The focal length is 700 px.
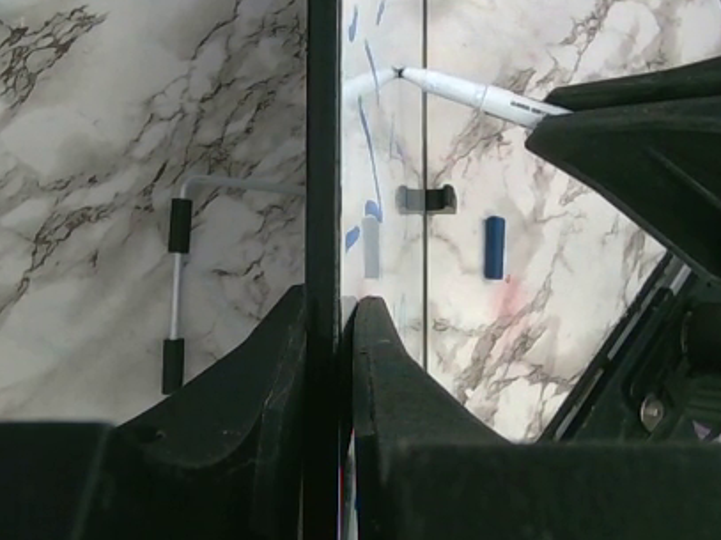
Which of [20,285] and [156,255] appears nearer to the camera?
[20,285]

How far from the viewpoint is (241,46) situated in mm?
363

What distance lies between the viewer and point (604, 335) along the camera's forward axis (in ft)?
1.801

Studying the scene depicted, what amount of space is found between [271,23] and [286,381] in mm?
317

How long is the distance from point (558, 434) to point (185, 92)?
35.5cm

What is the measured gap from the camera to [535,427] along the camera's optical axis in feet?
1.643

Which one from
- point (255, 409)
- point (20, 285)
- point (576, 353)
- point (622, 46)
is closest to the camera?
point (255, 409)

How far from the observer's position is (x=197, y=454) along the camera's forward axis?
0.068 metres

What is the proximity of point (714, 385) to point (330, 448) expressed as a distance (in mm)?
597

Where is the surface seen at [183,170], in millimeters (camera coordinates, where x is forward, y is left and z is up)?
(344, 89, 50)

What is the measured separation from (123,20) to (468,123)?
23.3 cm

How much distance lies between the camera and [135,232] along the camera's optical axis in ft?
1.086

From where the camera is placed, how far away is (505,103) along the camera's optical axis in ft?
0.746

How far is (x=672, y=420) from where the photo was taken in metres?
0.580

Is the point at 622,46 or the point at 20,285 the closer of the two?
the point at 20,285

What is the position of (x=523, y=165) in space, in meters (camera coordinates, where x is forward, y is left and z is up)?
(0.494, -0.117, 0.075)

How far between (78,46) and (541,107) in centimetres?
21.6

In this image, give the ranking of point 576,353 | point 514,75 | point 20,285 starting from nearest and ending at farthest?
point 20,285 → point 514,75 → point 576,353

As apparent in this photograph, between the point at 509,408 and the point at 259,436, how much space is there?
0.428 meters

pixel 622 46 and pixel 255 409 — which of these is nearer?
pixel 255 409

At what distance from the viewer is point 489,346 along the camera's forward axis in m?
0.473

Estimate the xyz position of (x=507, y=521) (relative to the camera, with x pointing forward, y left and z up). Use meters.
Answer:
(0.032, -0.007, -0.011)

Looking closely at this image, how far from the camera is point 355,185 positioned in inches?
5.34
